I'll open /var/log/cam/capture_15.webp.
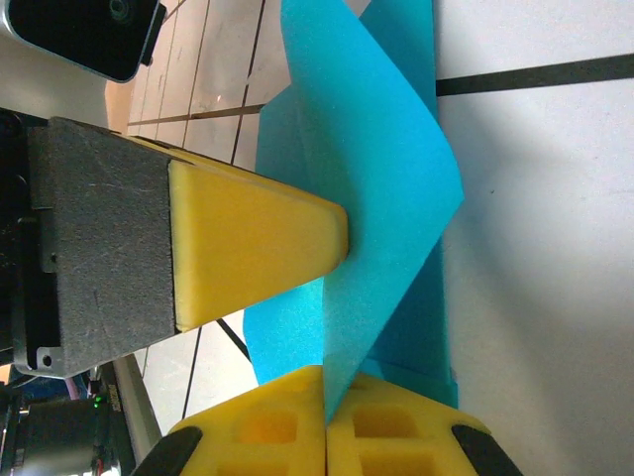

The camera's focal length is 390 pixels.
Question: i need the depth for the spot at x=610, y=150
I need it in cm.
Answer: 6.3

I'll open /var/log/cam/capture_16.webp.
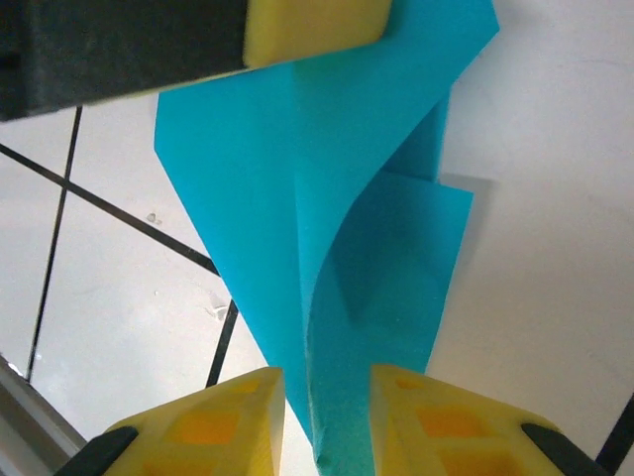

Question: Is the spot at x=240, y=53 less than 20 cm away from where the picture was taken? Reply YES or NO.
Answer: YES

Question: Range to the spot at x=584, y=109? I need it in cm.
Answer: 8.1

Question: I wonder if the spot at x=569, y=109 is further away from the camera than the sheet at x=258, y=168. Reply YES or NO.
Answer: NO

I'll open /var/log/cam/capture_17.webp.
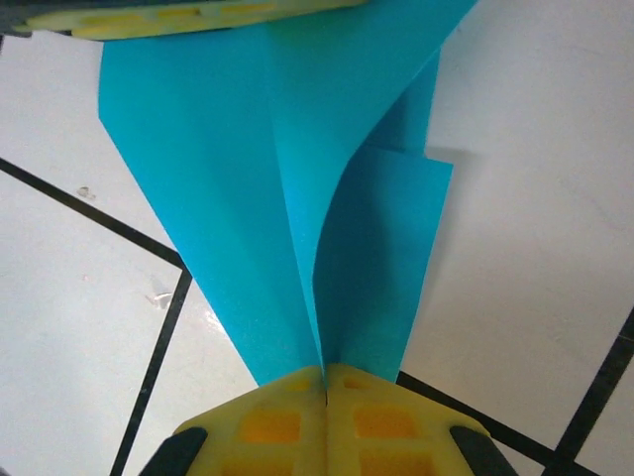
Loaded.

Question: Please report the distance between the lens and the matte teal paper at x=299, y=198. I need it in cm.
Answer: 9.4

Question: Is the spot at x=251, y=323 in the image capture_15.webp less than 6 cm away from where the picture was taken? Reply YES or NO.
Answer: NO

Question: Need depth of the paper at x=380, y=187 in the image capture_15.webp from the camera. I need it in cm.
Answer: 8.5

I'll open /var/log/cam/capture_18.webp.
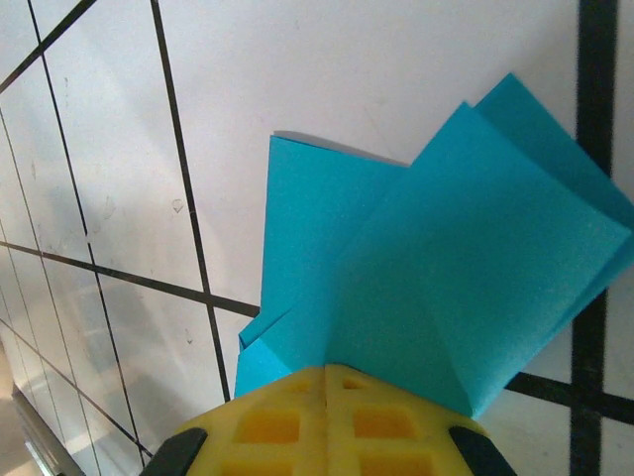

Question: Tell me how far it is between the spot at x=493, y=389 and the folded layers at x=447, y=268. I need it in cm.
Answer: 2.2

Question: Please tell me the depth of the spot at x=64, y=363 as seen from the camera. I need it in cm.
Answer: 28.9

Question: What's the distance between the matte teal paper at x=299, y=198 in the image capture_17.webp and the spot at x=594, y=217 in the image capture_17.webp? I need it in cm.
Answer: 6.3

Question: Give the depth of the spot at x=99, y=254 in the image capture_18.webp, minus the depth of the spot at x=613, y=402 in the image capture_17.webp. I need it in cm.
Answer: 10.3

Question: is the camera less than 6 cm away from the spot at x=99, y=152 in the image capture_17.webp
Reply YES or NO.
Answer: NO

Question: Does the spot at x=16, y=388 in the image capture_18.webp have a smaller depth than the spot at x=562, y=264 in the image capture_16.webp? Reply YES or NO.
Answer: NO

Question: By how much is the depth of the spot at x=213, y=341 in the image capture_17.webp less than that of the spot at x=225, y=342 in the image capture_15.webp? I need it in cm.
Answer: 7.0

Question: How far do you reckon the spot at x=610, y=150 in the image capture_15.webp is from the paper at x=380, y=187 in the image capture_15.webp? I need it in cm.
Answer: 4.1

